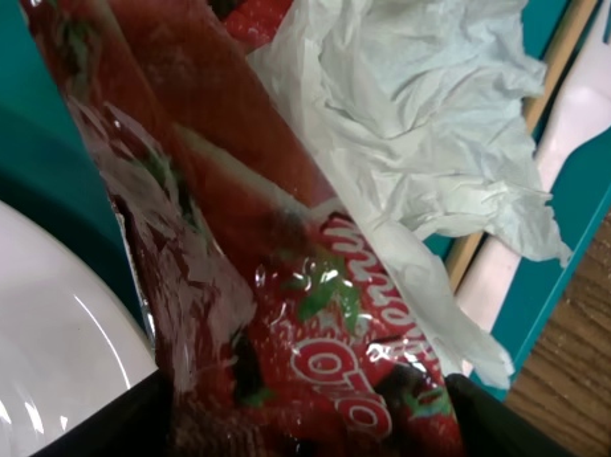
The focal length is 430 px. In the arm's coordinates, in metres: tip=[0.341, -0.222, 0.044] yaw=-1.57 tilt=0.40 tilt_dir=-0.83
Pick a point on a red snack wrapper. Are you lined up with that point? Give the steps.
Red snack wrapper: at (294, 356)
Going straight down, the gripper lands at: (308, 392)
Gap right in the image ≈ -0.010 m
Gap up in the image ≈ 0.021 m
Image right, in the arm's axes = (cos(yaw), sin(yaw)) = (cos(-1.57), sin(-1.57)) = (0.001, -1.000)
Image up, in the arm's axes = (-sin(yaw), cos(yaw)) = (1.000, 0.001)
Move = gap right × image right + gap up × image up = -0.010 × (0.001, -1.000) + 0.021 × (1.000, 0.001) = (0.021, 0.010) m
Target = tip + move = (0.341, -0.222) + (0.021, 0.010) = (0.362, -0.212) m
Length of the move = √(0.021² + 0.010²) = 0.023 m
Lined up (within 0.02 m)? 0.023 ≥ 0.02, so no
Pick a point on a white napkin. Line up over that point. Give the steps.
White napkin: at (398, 77)
Going straight down, the gripper lands at: (308, 392)
Gap right in the image ≈ 0.032 m
Gap up in the image ≈ 0.072 m
Image right, in the arm's axes = (cos(yaw), sin(yaw)) = (cos(-1.57), sin(-1.57)) = (0.001, -1.000)
Image up, in the arm's axes = (-sin(yaw), cos(yaw)) = (1.000, 0.001)
Move = gap right × image right + gap up × image up = 0.032 × (0.001, -1.000) + 0.072 × (1.000, 0.001) = (0.072, -0.032) m
Target = tip + move = (0.341, -0.222) + (0.072, -0.032) = (0.413, -0.254) m
Length of the move = √(0.072² + (-0.032)²) = 0.079 m
Lined up before moving (within 0.02 m)? 0.079 ≥ 0.02, so no
